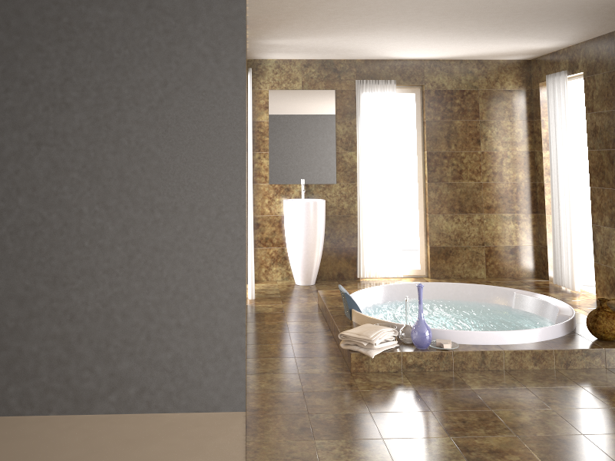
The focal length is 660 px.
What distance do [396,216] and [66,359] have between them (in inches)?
183

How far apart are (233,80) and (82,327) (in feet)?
5.21

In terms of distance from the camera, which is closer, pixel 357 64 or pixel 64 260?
pixel 64 260

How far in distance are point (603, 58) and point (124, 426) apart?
516 cm

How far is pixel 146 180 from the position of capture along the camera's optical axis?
3.72 m

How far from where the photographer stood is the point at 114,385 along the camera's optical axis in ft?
12.6

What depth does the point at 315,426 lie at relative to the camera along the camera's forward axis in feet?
12.2

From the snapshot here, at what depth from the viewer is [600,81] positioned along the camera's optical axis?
20.6 ft

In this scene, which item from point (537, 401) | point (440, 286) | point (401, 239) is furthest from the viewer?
point (401, 239)

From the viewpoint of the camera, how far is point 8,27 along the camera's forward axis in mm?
3557

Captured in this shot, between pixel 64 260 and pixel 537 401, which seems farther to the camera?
pixel 537 401

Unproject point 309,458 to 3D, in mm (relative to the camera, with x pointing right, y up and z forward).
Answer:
(1, -1015, 3360)

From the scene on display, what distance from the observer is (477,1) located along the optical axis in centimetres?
470

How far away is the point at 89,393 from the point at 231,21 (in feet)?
7.18

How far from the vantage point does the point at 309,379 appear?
4.43m

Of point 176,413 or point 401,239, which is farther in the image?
point 401,239

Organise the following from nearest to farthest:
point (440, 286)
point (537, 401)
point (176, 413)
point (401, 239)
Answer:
point (176, 413)
point (537, 401)
point (440, 286)
point (401, 239)

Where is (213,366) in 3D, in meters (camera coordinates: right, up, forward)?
(-0.52, -0.72, 3.87)

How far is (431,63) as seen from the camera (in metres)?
7.61

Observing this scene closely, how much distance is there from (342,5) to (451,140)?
3.35 m

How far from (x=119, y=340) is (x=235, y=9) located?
1949mm

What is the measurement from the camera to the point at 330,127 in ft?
24.9

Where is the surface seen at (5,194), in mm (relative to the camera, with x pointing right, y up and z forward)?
(-1676, 194, 3661)
